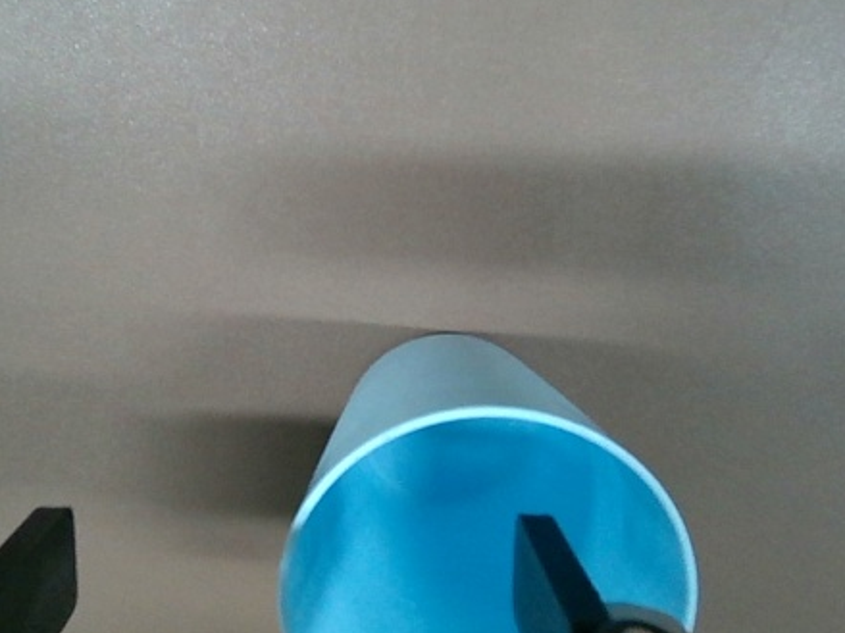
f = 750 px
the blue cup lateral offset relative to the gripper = 4.3 cm right
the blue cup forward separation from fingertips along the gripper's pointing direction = 5.3 cm
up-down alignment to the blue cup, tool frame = 0.8 cm up
